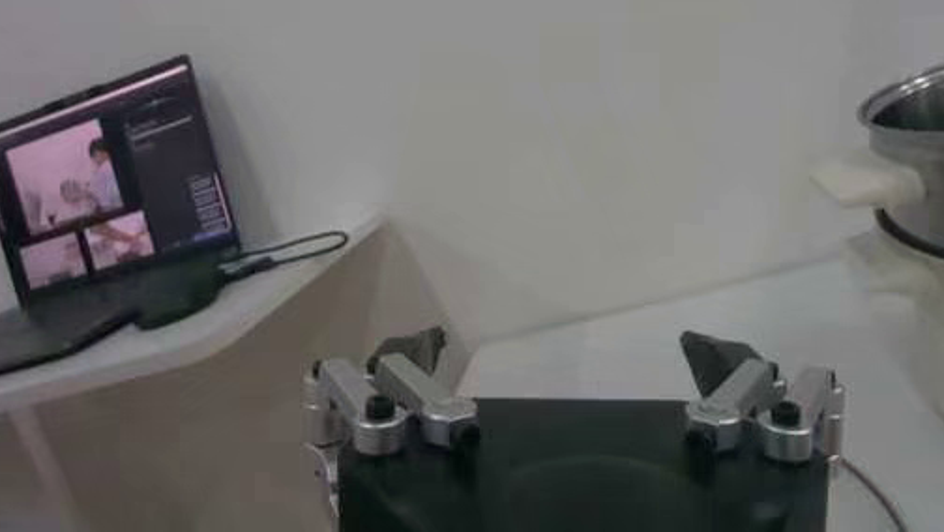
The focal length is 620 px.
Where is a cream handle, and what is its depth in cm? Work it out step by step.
Pixel: (862, 178)
Edges: (813, 178), (920, 178)
Size in pixels = 920 − 813 = 107 px
True size ≈ 6.5 cm
Depth = focal length × true size ÷ size in pixels = 620 × 6.5 ÷ 107 = 37.7 cm
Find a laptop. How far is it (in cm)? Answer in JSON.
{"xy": [96, 167], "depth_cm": 79.4}
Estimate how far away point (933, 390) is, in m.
0.43
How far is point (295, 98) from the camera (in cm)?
77.3
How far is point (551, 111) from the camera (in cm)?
73.8
